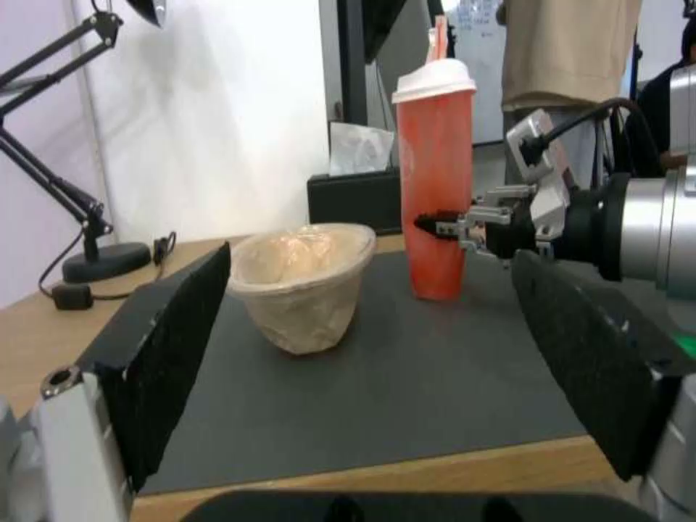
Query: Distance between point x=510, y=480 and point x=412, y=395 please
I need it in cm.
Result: 8.1 centimetres
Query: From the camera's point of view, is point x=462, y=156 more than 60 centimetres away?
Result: no
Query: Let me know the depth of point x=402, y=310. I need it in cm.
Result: 40.7 centimetres
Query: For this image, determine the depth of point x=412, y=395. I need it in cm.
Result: 28.3 centimetres
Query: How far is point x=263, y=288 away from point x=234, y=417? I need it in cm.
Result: 8.5 centimetres
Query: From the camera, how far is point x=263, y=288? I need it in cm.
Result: 26.6 centimetres
